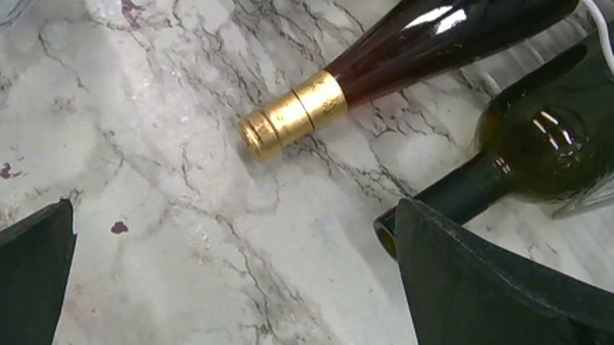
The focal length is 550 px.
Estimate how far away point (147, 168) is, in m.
0.342
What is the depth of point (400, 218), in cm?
14.5
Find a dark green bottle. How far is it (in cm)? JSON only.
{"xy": [562, 126], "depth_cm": 29.7}
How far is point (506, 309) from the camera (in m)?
0.083
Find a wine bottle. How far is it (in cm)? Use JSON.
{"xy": [478, 6], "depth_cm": 32.6}
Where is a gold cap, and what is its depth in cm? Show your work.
Position in the image: (272, 126)
Endpoints: (246, 144), (340, 88)
Span in the image = sqrt((340 - 246)^2 + (144 - 88)^2) = 109 px
Real span: about 6.4 cm
Distance from the camera = focal length * real span / span in the image = 550 * 6.4 / 109 = 32.3 cm
